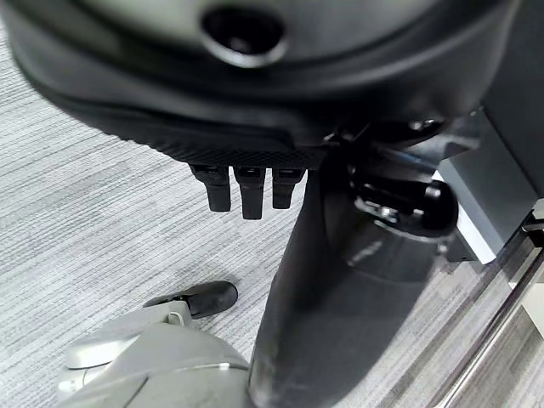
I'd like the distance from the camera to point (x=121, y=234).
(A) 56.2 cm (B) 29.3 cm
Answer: A
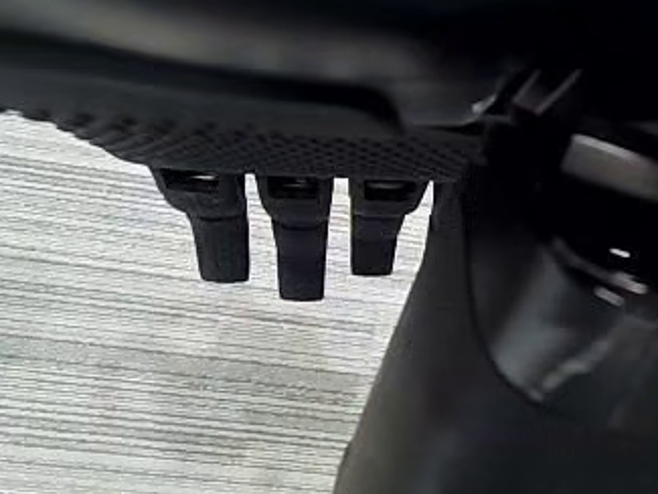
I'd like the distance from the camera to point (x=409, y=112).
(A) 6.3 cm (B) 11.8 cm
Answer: A
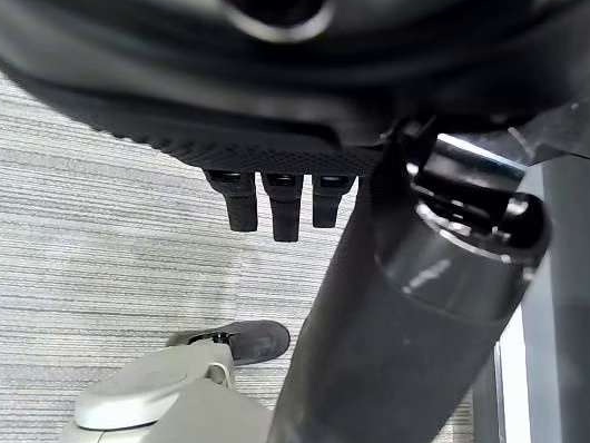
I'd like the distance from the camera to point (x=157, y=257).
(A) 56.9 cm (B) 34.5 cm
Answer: A
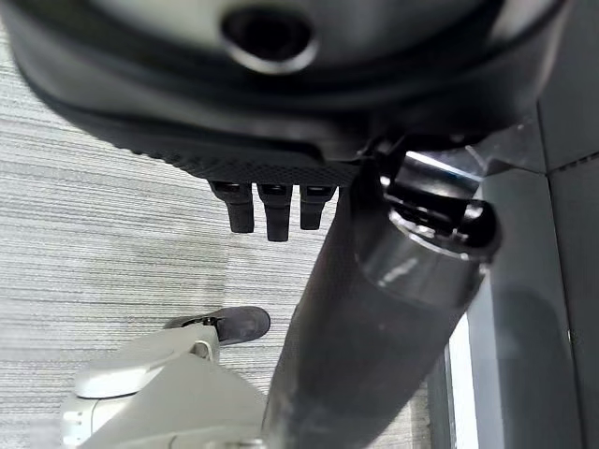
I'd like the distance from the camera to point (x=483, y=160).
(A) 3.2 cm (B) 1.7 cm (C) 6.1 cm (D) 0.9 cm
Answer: C
